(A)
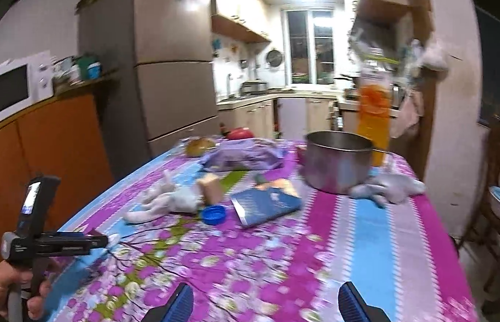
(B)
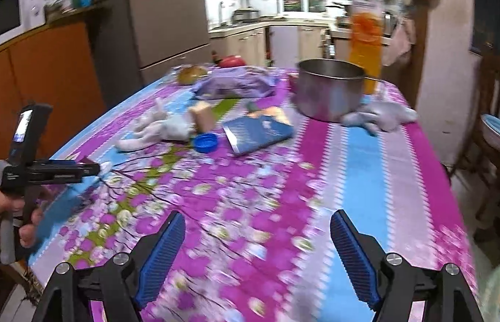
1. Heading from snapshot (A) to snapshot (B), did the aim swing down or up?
Down
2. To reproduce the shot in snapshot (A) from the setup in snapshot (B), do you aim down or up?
Up
